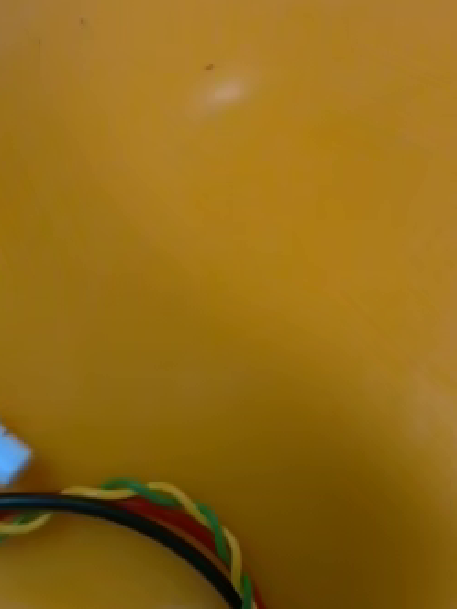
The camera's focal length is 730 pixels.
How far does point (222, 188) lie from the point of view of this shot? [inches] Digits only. 3.1
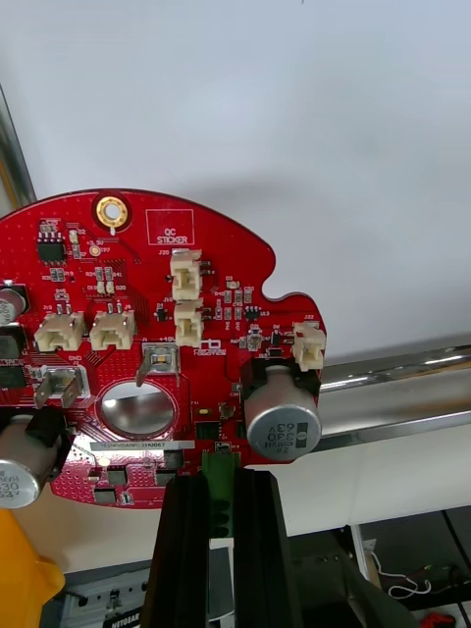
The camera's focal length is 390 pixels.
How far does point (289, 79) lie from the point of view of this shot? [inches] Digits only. 5.1
